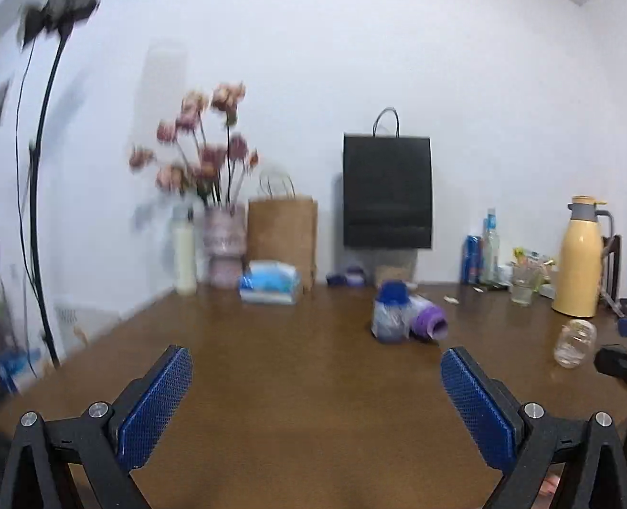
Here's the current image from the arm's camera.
Question: Is the spot at pixel [250, 109] or is the spot at pixel [212, 149] the farther one from the camera?
Answer: spot at pixel [250, 109]

Question: What's the z-distance of the spot at pixel [79, 365] from the camera (centimeters)? Digits only.
Answer: 31.4

Question: Find out if the spot at pixel [308, 295] is farther than 35 cm from the camera
Answer: Yes.

Question: Check whether the distance from the camera to the spot at pixel [450, 151] is below 50 cm.
Answer: No.

